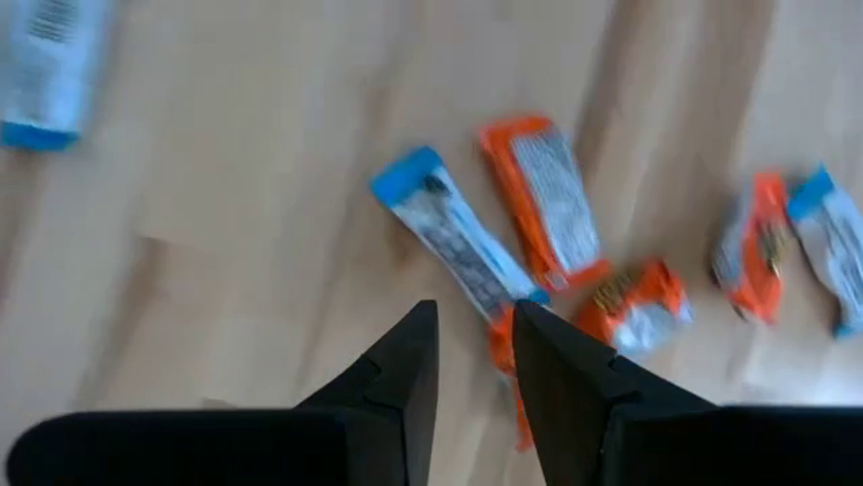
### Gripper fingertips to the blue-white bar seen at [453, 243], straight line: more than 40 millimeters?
Yep.

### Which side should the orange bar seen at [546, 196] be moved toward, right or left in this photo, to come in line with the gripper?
Left.

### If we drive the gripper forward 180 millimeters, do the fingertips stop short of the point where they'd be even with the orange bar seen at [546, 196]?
Nope.

